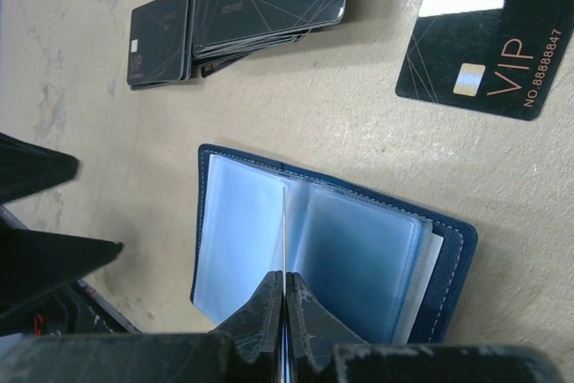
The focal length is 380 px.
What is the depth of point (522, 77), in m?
0.128
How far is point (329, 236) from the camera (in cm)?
16.2
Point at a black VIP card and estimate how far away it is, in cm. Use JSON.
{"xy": [487, 46], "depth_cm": 13.5}
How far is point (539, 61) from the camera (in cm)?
12.5
